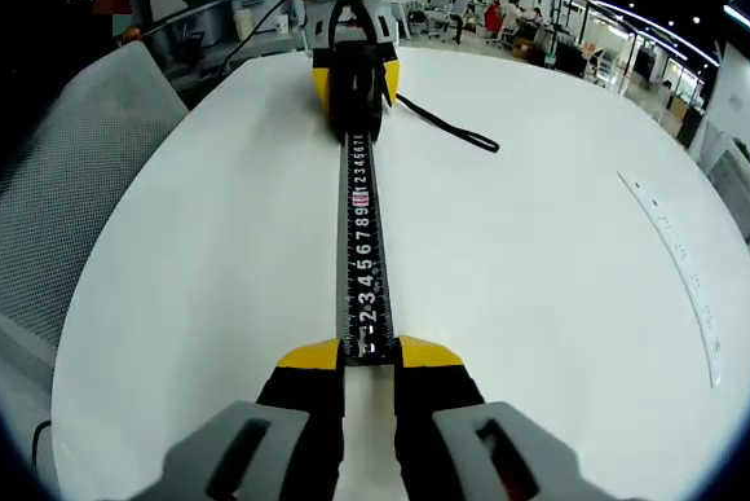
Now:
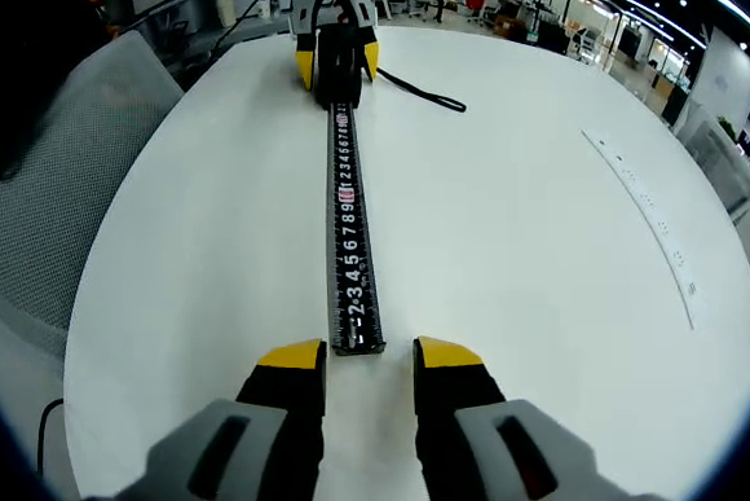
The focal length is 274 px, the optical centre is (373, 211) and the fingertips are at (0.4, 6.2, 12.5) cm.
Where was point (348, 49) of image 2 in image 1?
[367, 70]
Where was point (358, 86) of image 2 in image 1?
[378, 115]
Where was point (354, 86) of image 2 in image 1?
[373, 114]
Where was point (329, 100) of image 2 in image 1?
[343, 130]
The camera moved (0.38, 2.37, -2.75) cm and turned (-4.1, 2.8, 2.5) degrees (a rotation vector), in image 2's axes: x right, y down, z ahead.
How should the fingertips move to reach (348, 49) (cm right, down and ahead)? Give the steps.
Match in image 1: (367, 70)
Lens distortion: too large to triangulate
Depth: about 23.5 cm
Right of the camera: about -2.4 cm
Down from the camera: about -15.8 cm
Offset = (right, down, depth) - fingertips = (-2.4, -15.8, 23.5) - (0.4, 6.2, 12.5) = (-2.8, -22.0, 11.0) cm
Would the fingertips close on that exact spot? no
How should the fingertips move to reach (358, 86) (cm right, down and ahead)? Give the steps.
Match in image 1: (378, 115)
Lens distortion: small
Without the rotation = (378, 115) rotated by (4.1, -2.8, -2.5) degrees = (360, 92)
Shift in y = 92 - 86 = 6 px, too small to triangulate
Depth: about 26.0 cm
Right of the camera: about -1.5 cm
Down from the camera: about -12.8 cm
Offset = (right, down, depth) - fingertips = (-1.5, -12.8, 26.0) - (0.4, 6.2, 12.5) = (-1.9, -19.0, 13.5) cm
Would the fingertips close on that exact spot? no
